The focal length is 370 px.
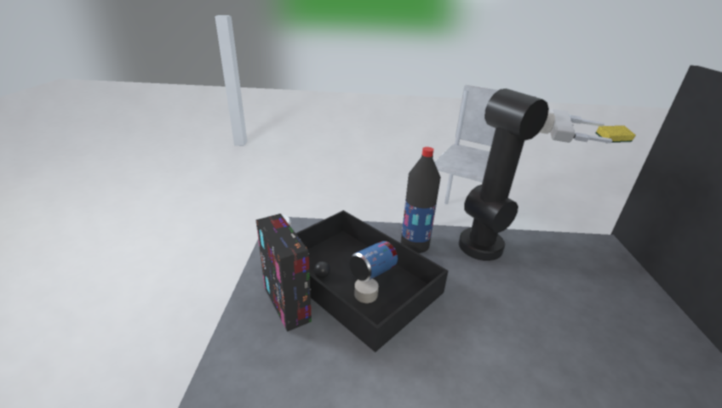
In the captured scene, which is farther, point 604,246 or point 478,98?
point 478,98

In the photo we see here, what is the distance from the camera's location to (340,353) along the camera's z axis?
79.4cm

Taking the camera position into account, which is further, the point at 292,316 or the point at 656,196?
the point at 656,196

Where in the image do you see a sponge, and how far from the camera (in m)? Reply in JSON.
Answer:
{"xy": [615, 133], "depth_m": 1.175}

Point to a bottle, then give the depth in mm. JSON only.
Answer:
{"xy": [421, 202], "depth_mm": 1006}

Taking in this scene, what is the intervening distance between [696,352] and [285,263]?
92.3 cm

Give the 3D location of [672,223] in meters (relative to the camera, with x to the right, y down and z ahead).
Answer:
(0.819, 0.050, 0.982)

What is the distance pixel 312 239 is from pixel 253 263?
17.7cm

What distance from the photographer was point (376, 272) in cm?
91.4

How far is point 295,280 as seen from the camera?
0.773 m

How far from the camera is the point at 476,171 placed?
2.159m

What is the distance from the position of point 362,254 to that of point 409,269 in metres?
0.176

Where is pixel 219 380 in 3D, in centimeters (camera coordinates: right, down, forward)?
(-27.8, 34.6, 73.1)

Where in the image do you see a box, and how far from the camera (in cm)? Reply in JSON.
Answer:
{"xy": [285, 270], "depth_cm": 74.8}

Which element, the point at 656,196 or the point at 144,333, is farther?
the point at 144,333

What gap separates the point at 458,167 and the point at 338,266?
1.390 metres

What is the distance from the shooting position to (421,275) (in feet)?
3.236

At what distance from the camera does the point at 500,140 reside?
36.54 inches

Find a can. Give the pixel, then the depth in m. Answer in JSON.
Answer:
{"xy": [373, 261], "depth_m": 0.905}

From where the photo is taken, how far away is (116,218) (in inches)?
95.17

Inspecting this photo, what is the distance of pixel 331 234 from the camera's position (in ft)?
3.734
